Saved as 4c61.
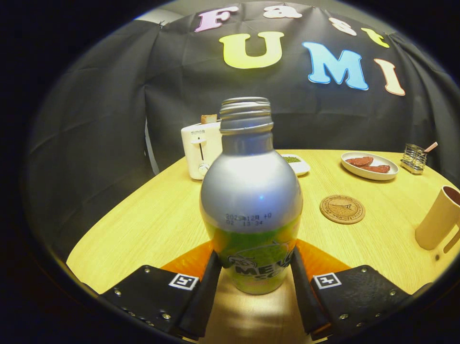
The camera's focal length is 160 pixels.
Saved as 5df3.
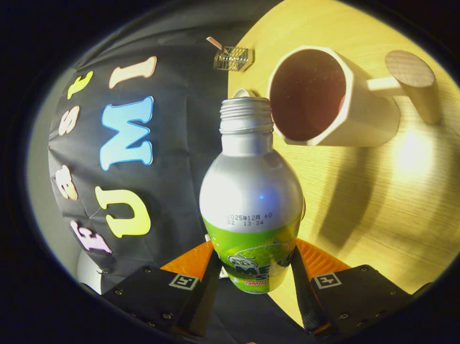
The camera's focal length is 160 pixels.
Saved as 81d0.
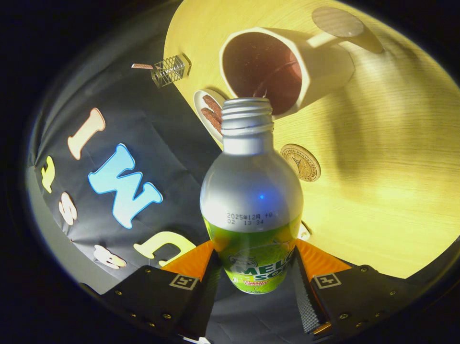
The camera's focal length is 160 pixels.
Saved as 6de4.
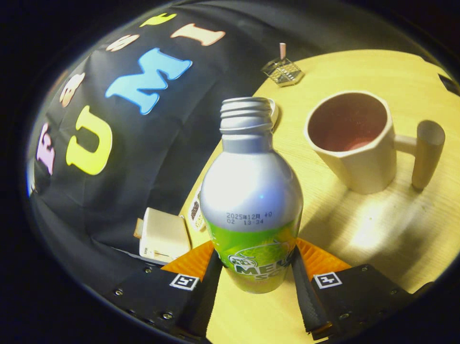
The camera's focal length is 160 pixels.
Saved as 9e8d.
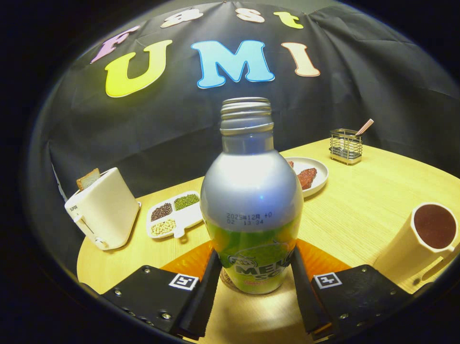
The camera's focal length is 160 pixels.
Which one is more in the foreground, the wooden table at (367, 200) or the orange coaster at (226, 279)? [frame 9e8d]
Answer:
the orange coaster
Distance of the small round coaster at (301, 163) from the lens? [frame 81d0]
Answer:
about 30.5 cm
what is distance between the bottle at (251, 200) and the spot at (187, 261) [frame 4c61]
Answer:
about 7.9 cm
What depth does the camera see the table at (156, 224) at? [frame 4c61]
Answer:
about 26.5 cm
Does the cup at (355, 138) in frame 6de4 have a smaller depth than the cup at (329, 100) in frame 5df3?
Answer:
nope
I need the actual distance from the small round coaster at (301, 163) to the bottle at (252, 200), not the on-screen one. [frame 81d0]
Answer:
about 27.2 cm
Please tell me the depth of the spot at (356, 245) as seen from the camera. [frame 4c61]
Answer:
about 14.4 cm
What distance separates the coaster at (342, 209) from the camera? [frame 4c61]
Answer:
about 21.8 cm
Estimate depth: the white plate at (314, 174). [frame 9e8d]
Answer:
about 34.2 cm
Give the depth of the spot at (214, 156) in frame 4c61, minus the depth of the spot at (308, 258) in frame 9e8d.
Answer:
28.7 cm
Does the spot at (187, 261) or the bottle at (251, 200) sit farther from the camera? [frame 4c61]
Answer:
the spot at (187, 261)
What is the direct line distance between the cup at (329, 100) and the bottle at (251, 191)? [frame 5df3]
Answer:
about 15.9 cm
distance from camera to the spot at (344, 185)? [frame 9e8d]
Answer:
about 28.9 cm
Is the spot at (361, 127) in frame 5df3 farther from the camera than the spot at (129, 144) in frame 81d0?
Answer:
nope
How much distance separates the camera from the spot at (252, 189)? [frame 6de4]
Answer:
about 7.4 cm
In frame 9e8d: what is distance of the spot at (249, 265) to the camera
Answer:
about 9.0 cm
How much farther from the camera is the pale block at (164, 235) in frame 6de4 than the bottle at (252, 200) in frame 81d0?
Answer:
32.7 cm
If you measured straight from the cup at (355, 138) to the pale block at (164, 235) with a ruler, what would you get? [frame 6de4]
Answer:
about 51.3 cm
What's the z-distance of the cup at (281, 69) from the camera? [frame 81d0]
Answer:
about 13.8 cm
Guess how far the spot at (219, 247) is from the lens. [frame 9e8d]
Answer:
about 9.3 cm
